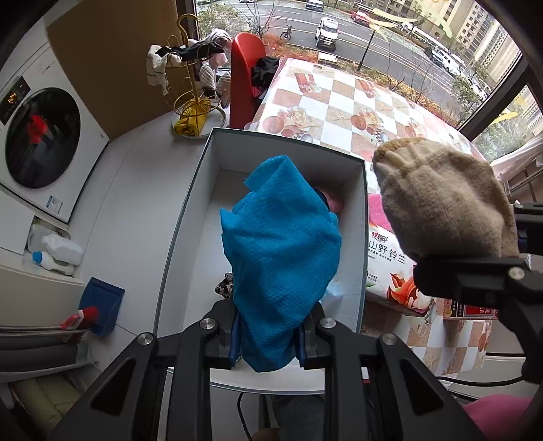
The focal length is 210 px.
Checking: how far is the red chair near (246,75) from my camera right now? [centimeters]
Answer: about 61.4 centimeters
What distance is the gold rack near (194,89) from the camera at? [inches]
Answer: about 35.1 inches
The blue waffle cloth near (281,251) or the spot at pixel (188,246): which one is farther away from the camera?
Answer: the spot at pixel (188,246)
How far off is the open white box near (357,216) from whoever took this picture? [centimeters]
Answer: about 24.2 centimeters
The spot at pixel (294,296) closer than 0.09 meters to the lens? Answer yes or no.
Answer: yes
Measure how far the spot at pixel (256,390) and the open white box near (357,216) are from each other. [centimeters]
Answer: about 22.8 centimeters
